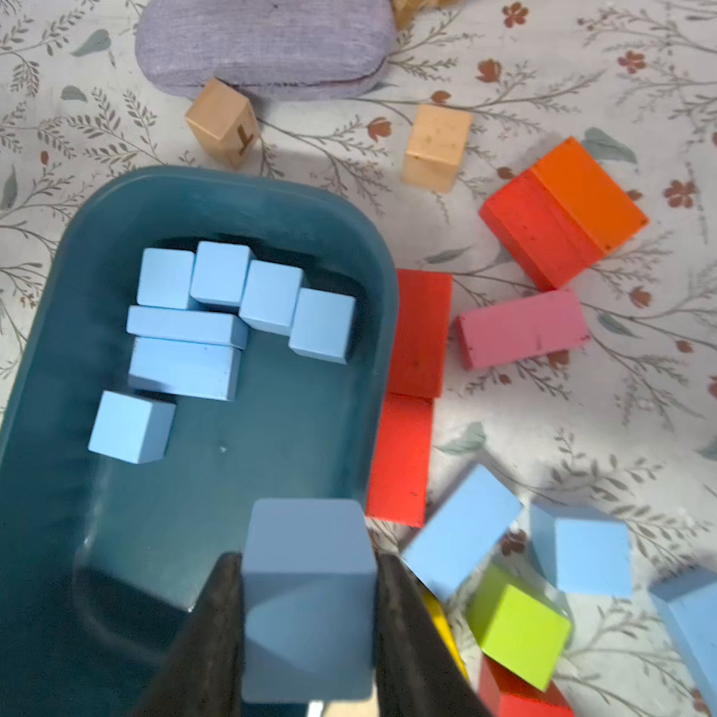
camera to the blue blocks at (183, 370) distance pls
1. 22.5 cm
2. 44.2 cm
1
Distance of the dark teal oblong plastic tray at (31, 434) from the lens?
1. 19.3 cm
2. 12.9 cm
1
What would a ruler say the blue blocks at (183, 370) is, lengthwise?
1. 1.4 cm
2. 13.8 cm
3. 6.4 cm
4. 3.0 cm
3
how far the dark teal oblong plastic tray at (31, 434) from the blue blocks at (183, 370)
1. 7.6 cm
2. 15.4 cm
1
